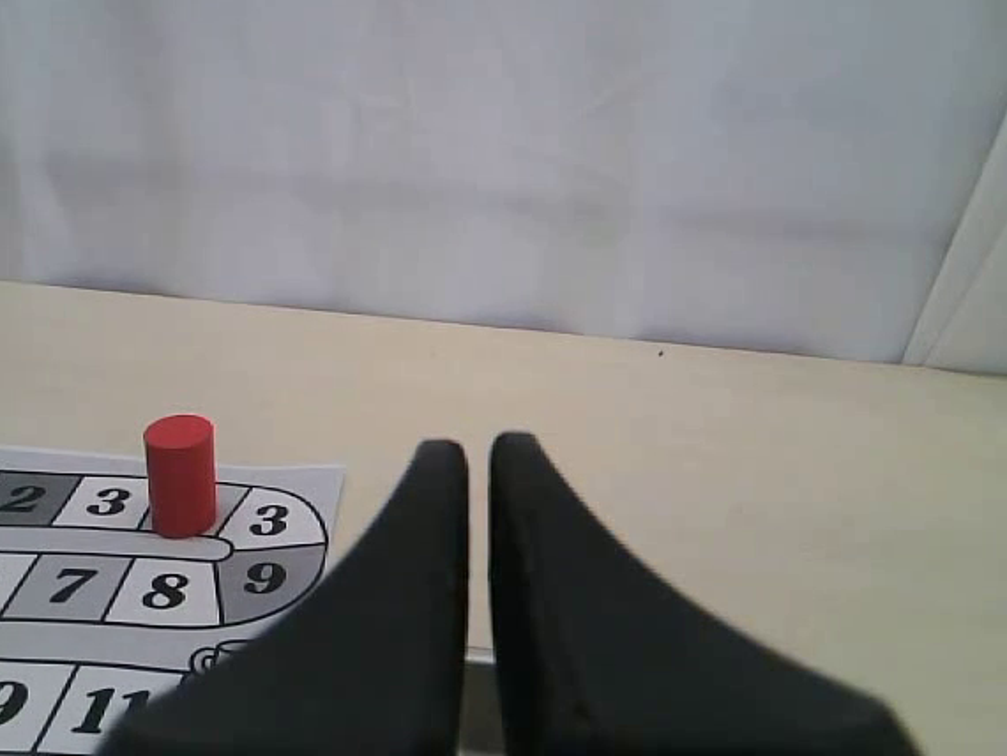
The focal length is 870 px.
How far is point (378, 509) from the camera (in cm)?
49.3
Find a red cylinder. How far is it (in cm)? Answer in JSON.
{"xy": [181, 438], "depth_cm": 44.5}
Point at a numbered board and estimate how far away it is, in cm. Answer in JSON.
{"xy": [39, 613], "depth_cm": 40.6}
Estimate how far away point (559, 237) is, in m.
0.706
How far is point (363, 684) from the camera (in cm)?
6.0
